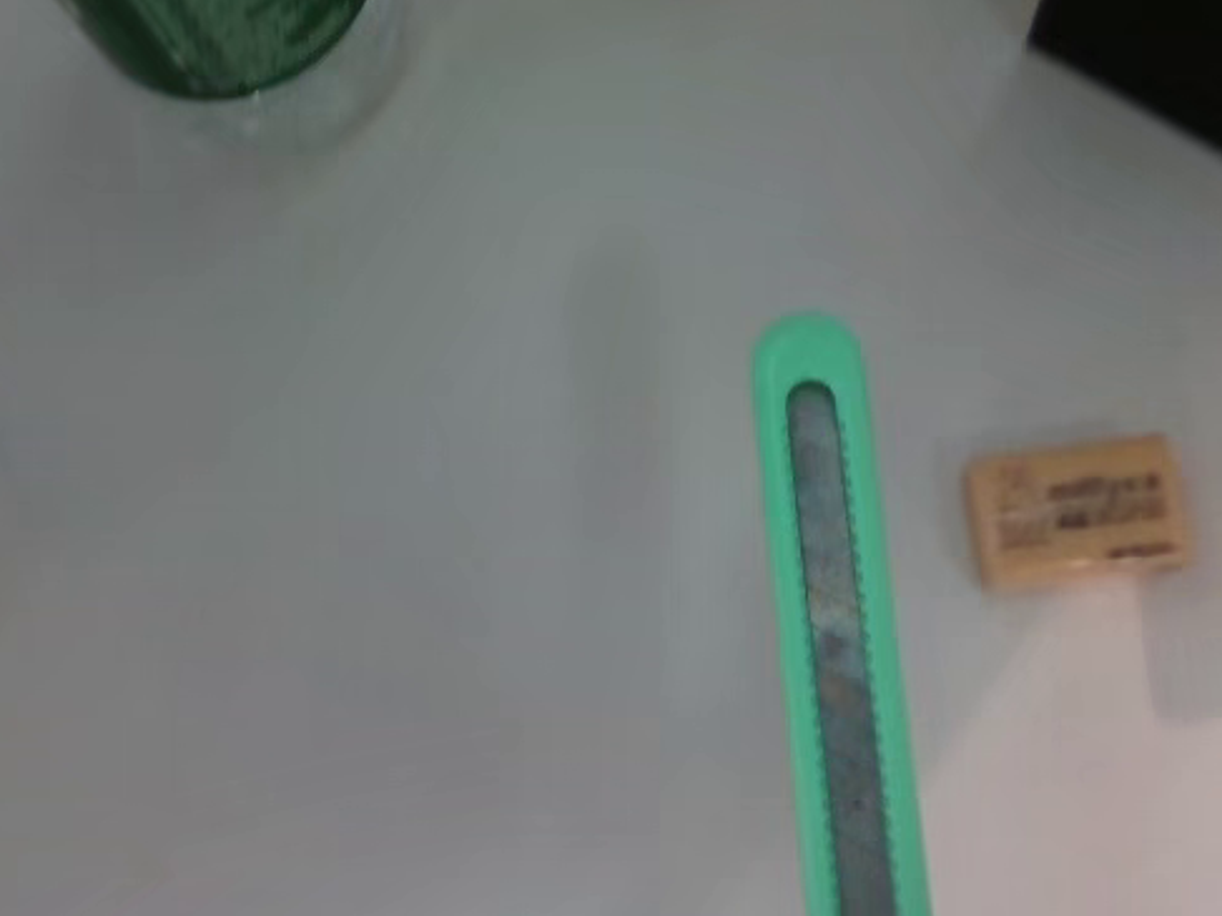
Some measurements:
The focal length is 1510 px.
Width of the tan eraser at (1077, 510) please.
about 0.9 inches

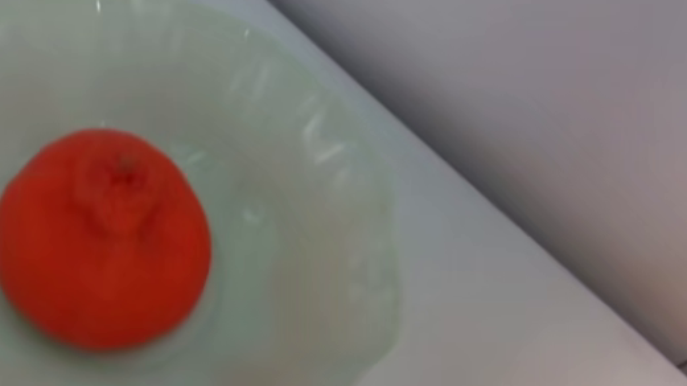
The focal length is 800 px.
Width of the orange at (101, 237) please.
about 3.3 inches

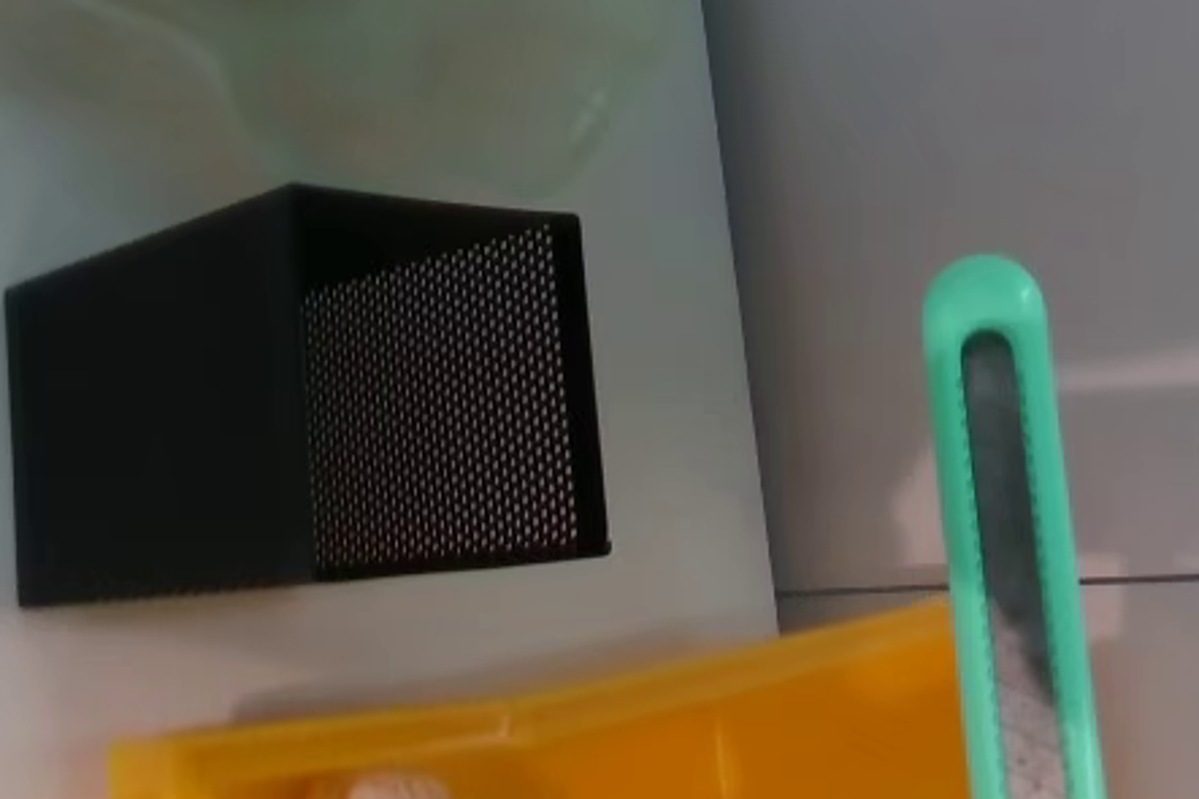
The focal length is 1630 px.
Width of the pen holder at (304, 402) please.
about 2.7 inches

